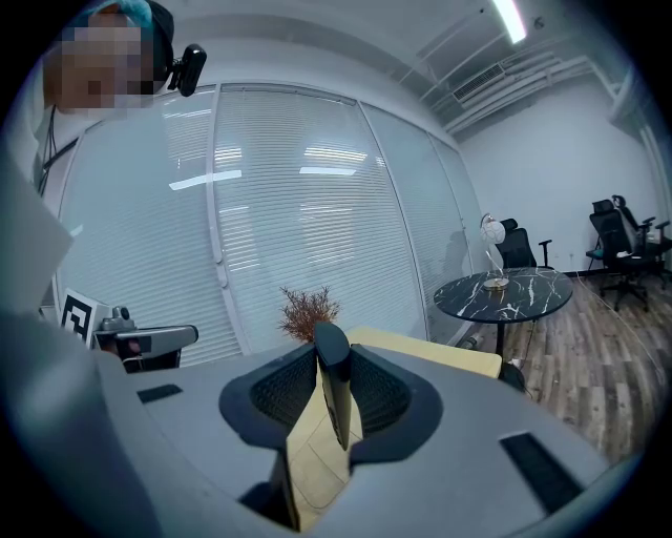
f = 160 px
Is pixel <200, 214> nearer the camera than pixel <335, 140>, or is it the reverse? Pixel <200, 214>
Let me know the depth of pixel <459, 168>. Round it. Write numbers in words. Sixty-nine inches
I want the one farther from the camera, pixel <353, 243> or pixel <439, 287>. Pixel <439, 287>
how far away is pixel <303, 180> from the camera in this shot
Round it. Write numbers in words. Thirty inches
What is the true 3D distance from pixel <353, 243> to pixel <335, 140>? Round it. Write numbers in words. Twenty-eight inches
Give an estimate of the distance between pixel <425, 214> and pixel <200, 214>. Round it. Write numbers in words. Fifty-seven inches
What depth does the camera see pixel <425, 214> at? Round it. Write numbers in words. Forty-five inches
